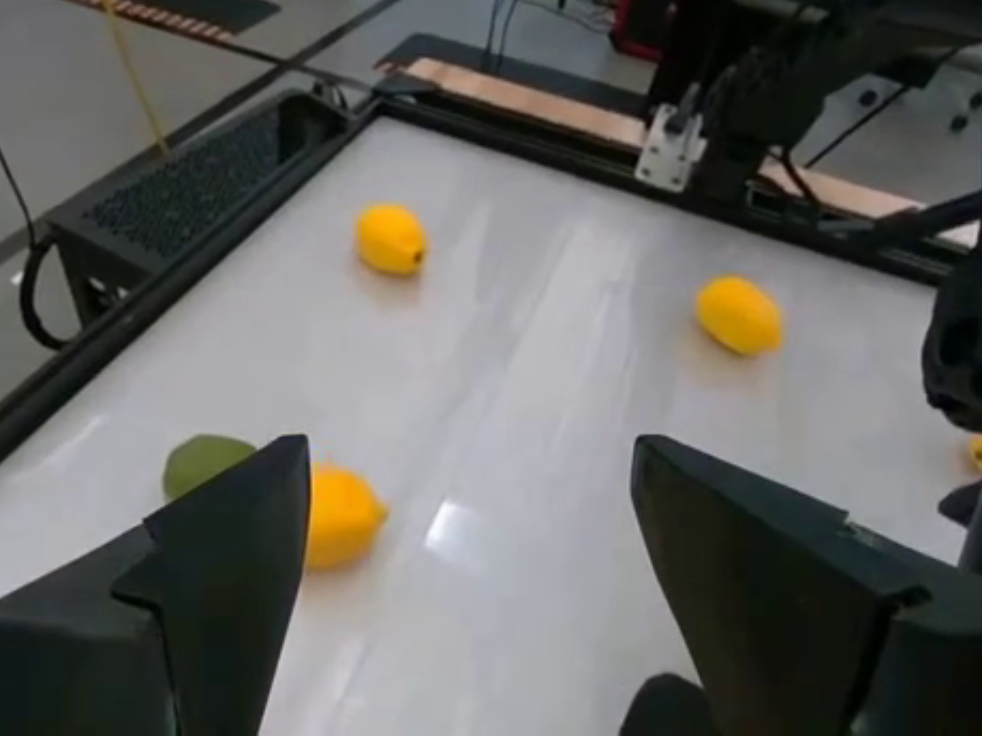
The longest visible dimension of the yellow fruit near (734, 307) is 67 mm.
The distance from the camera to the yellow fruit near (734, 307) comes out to 528 mm.
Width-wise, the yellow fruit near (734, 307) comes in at 48 mm.
